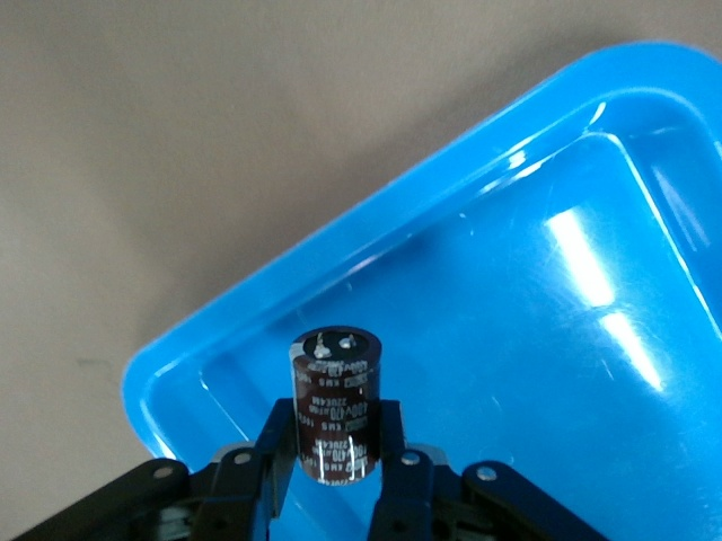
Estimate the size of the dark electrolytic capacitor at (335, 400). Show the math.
Physical size ≈ 5.3 cm
Opposite edges: (335, 327), (335, 485)
Size in pixels = 485 - 327 = 158 px
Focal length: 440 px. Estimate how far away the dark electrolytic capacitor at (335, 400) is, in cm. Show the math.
Distance = focal length * physical size / size in pixels = 440 * 5.3 / 158 = 14.8 cm
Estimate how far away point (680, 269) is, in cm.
16.5
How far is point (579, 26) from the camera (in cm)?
14.9
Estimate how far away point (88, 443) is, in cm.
25.4
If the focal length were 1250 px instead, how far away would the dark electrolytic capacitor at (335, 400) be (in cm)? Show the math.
Distance = focal length * physical size / size in pixels = 1250 * 5.3 / 158 = 41.9 cm
